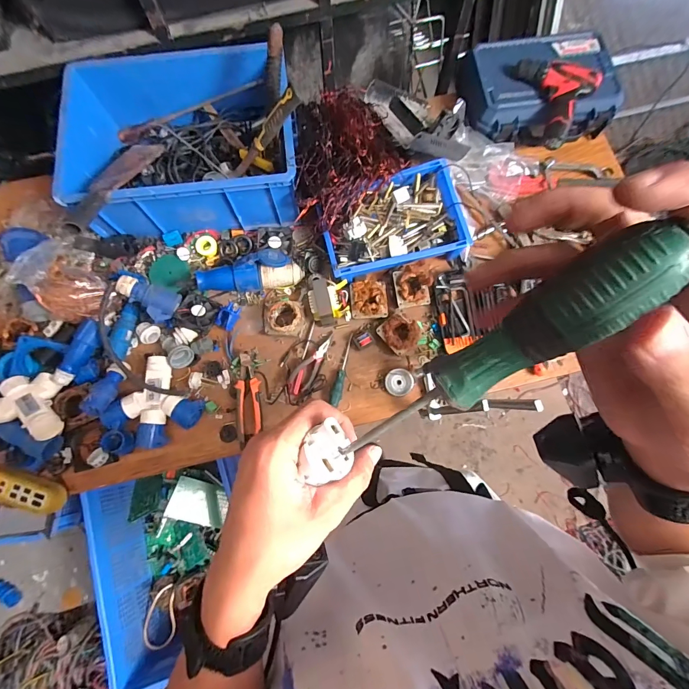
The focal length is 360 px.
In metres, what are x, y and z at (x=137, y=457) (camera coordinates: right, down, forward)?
(-0.450, 0.245, 0.772)

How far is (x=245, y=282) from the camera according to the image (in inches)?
30.86

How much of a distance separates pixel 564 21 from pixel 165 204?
170.5 centimetres

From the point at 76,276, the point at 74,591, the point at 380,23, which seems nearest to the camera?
the point at 76,276

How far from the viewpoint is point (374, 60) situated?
3.917ft

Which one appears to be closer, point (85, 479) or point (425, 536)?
point (425, 536)

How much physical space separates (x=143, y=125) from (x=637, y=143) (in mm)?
2177

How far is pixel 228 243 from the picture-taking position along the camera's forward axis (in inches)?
33.70

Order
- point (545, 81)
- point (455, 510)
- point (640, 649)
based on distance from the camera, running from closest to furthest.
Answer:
point (640, 649) < point (455, 510) < point (545, 81)

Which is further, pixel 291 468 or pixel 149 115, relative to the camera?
pixel 149 115

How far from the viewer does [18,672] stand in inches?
47.77

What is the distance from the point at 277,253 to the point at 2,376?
65.8 cm

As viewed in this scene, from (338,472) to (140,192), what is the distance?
0.71 m

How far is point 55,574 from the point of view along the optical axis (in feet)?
4.43

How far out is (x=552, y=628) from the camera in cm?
22.0

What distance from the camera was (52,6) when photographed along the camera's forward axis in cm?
71.9

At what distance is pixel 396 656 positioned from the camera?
0.22 meters

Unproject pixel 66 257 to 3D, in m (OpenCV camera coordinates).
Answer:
(-0.659, -0.205, 0.843)

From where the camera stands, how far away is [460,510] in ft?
1.33

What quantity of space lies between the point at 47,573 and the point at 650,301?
76.92 inches

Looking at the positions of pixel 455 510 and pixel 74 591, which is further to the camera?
pixel 74 591

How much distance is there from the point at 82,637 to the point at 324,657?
1.56 meters

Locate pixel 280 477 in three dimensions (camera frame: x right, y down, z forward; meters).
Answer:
(-0.039, 0.081, 0.216)
